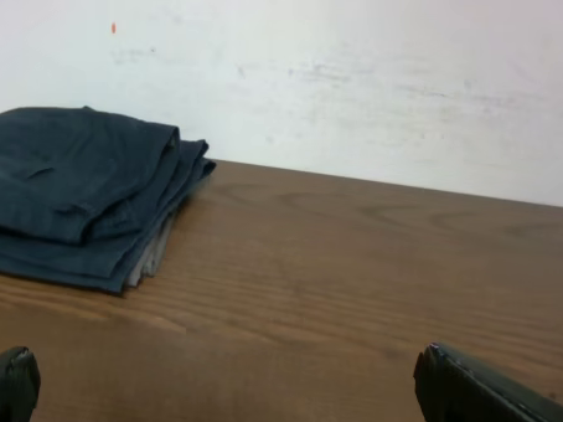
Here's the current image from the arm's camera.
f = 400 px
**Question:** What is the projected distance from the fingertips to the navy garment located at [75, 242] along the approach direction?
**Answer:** 9.0 inches.

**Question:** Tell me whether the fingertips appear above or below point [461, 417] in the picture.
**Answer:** Above.

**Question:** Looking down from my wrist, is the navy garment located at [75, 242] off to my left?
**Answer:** Yes.

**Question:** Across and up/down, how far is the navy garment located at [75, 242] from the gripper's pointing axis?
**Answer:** 5.1 inches left, then 3.6 inches down.

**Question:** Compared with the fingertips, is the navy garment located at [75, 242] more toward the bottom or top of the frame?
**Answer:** Top.

